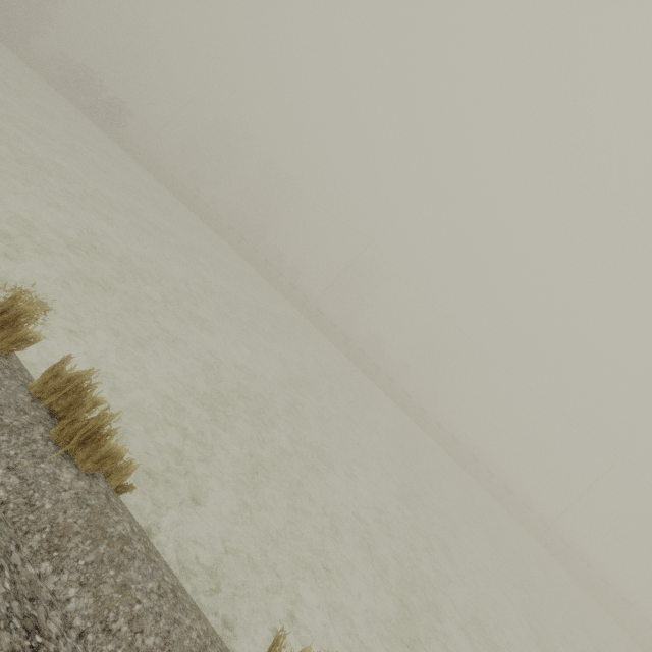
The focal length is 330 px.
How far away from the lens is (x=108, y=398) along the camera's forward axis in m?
5.30

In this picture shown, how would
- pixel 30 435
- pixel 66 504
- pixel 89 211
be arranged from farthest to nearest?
pixel 89 211 → pixel 30 435 → pixel 66 504

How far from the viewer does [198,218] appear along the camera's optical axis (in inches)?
1189

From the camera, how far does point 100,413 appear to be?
2.85 m

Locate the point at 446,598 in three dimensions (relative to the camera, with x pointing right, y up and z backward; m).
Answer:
(3.09, -6.97, -8.34)

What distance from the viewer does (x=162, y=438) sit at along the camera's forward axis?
18.0 ft

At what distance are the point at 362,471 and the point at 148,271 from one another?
1005 centimetres

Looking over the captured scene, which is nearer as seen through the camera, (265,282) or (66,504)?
(66,504)

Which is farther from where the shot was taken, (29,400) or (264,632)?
(264,632)

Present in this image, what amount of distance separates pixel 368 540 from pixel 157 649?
6.66 meters

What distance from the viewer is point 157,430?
554 centimetres

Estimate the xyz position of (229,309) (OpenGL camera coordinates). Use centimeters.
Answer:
(-445, 78, -1508)

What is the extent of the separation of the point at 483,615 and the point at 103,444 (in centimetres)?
1123

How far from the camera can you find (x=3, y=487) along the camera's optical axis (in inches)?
89.7

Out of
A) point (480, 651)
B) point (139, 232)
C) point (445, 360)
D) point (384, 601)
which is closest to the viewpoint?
point (384, 601)

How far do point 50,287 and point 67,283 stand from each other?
59 centimetres

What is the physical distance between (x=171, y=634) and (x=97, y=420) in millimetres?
1726

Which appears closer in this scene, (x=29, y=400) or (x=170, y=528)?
(x=29, y=400)

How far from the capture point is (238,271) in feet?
82.3

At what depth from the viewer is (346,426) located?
1378cm
